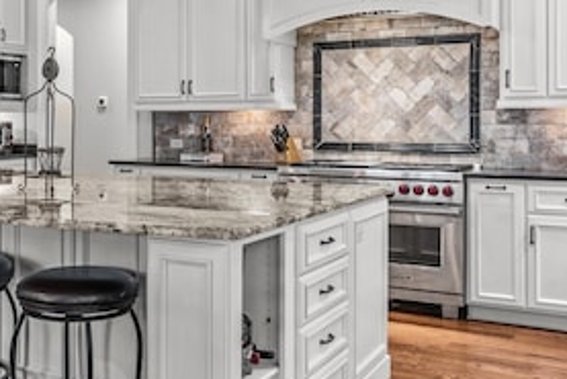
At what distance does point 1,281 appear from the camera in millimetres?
2885

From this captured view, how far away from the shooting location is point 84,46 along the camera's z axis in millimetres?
7935

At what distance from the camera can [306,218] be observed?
8.89 feet

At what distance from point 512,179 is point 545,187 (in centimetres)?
17

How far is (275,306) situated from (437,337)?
200cm

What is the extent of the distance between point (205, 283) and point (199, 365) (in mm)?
237

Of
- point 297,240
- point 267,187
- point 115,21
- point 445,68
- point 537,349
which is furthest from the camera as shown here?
point 115,21

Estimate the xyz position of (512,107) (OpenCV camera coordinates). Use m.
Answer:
(1.36, -0.51, 5.09)

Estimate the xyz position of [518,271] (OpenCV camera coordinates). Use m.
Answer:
(1.29, 0.44, 4.86)

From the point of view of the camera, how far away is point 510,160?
17.4 ft

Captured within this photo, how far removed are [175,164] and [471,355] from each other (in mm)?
2426

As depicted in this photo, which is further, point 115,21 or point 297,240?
point 115,21

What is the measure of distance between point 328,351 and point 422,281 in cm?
205

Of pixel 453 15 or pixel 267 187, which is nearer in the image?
pixel 267 187

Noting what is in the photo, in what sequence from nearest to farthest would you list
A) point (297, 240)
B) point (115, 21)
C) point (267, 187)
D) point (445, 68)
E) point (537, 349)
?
point (297, 240) < point (267, 187) < point (537, 349) < point (445, 68) < point (115, 21)

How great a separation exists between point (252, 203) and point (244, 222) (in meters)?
0.44

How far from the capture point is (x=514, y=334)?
478 cm

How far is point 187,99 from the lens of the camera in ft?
19.1

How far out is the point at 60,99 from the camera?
25.8ft

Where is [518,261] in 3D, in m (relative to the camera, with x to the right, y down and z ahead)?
(1.29, 0.38, 4.86)

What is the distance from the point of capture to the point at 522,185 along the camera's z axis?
4809 mm

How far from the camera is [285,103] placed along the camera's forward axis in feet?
18.7

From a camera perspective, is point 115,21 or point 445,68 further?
point 115,21
